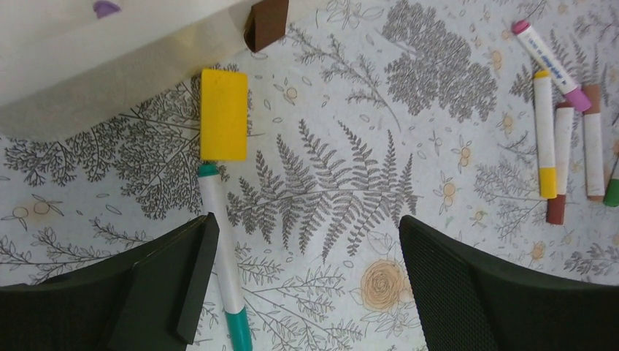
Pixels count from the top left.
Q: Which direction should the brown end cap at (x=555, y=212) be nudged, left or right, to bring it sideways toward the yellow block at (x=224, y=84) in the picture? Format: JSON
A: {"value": "left"}
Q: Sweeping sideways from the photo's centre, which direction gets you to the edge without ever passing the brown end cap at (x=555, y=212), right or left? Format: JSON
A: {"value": "left"}
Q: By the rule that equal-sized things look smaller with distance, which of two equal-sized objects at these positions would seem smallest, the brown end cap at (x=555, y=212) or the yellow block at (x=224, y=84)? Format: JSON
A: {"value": "the brown end cap"}
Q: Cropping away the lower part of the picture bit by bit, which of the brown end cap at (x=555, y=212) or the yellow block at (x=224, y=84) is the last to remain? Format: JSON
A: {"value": "the yellow block"}
